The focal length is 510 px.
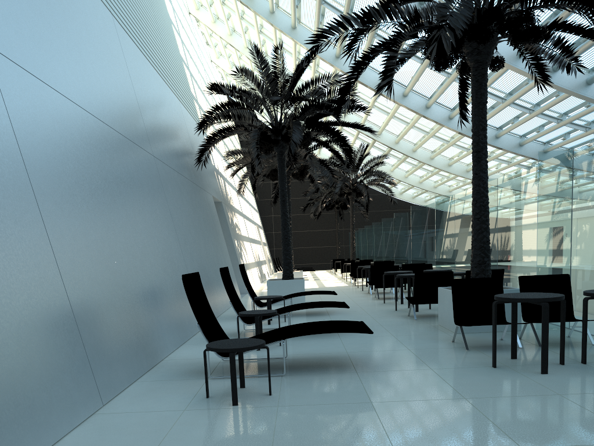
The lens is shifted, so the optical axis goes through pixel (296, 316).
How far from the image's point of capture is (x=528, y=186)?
886 centimetres

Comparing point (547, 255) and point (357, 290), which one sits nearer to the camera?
point (547, 255)

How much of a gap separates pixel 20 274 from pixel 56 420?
1.15m

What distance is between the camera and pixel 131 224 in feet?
22.8

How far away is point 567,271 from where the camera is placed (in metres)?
7.60

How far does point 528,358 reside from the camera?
5.85m

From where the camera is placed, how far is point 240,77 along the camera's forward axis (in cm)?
1171

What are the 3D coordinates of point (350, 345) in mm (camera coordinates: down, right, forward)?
(398, 762, 7183)

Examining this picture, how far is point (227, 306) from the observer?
12.8 m

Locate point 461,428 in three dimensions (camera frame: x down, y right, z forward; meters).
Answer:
(0.81, 1.20, 3.69)

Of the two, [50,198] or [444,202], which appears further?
[444,202]

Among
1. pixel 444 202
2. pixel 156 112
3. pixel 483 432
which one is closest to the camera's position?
pixel 483 432

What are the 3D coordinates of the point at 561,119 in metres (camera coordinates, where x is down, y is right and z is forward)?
(-6.30, 8.45, 16.17)

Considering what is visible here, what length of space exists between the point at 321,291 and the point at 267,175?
9477 millimetres

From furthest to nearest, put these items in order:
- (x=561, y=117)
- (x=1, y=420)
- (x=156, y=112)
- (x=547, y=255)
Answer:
(x=561, y=117) → (x=156, y=112) → (x=547, y=255) → (x=1, y=420)

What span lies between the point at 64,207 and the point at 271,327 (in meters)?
4.89

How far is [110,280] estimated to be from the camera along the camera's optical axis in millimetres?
5642

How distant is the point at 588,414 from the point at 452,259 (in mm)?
9778

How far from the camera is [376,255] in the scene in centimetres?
2449

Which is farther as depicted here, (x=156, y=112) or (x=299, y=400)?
(x=156, y=112)

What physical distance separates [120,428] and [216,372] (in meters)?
1.89

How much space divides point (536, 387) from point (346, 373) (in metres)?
1.88

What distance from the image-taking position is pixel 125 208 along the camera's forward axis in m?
6.82
